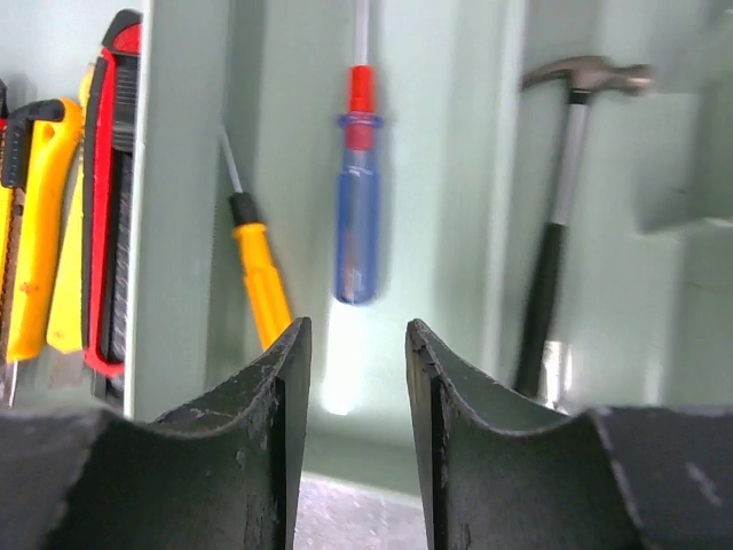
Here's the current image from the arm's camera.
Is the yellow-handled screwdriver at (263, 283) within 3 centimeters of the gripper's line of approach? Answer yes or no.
No.
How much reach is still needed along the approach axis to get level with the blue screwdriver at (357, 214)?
9 centimeters.
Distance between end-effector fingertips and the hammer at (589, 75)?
27 centimeters.
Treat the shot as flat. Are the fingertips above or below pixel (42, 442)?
Above.
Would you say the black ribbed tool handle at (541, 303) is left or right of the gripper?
Right.
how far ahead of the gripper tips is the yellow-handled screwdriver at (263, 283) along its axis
7 centimeters.
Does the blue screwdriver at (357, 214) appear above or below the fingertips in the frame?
Above.
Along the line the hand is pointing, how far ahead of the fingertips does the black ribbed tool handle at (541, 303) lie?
11 centimeters.
